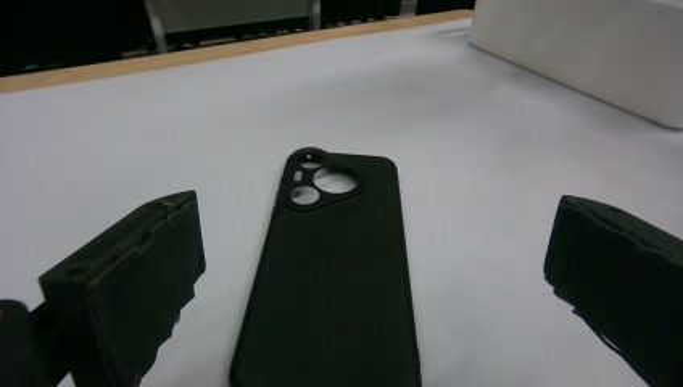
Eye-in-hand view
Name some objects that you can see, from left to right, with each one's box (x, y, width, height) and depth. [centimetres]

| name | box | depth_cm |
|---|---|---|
| black phone case | [230, 148, 190, 239] | 16.2 |
| white box | [469, 0, 214, 127] | 32.9 |

